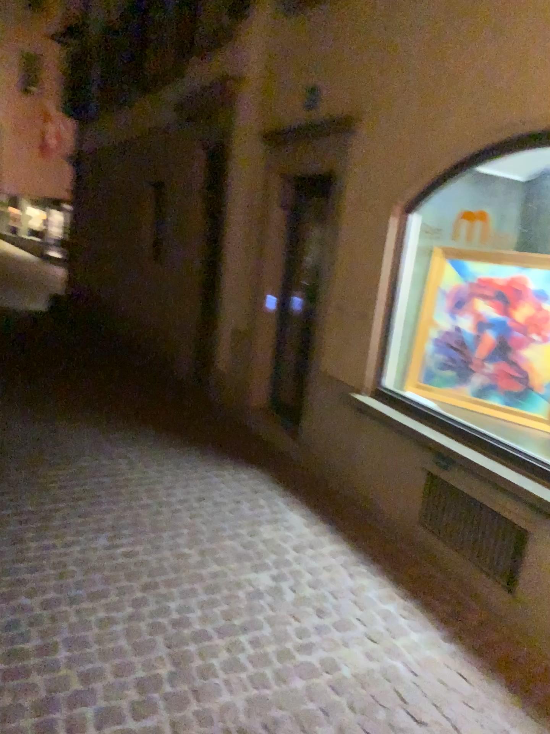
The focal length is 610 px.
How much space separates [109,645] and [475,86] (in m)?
2.99

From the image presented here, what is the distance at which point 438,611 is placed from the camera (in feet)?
9.06

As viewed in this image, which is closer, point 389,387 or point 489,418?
point 489,418

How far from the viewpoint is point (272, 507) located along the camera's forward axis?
373 centimetres

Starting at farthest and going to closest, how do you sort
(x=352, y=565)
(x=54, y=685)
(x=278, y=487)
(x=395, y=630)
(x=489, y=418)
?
(x=278, y=487), (x=489, y=418), (x=352, y=565), (x=395, y=630), (x=54, y=685)

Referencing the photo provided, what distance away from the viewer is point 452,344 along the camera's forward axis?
3678 millimetres

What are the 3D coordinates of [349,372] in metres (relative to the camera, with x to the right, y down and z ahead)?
(0.49, 0.09, 4.01)

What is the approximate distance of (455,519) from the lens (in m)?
3.08

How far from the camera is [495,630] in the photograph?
265 cm

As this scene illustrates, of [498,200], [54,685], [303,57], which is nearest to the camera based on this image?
[54,685]

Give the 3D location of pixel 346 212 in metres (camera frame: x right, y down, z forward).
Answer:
(0.48, -0.97, 4.05)

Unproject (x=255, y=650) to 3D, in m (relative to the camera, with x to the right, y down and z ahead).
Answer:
(-0.07, 1.15, 2.42)

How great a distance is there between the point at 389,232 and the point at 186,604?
7.47 ft

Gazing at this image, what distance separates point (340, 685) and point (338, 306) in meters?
2.48

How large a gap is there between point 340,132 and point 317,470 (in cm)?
230

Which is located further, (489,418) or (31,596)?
(489,418)

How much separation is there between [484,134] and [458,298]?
3.34 ft

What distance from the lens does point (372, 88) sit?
3783 mm

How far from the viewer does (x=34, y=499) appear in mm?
3656

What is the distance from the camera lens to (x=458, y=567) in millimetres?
3055

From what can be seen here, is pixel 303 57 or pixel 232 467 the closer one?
pixel 232 467

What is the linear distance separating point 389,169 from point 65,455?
2.93 meters

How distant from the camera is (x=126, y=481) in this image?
4008mm
